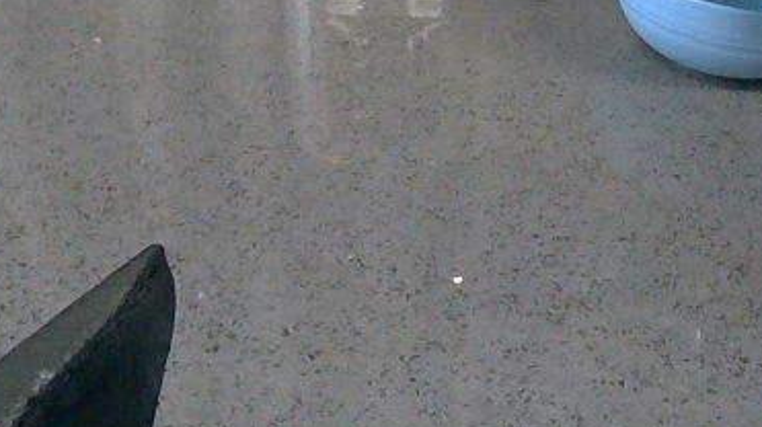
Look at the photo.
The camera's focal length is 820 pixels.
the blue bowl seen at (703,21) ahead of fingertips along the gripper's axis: 28.1 centimeters
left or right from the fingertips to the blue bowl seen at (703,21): right
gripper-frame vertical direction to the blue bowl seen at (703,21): down
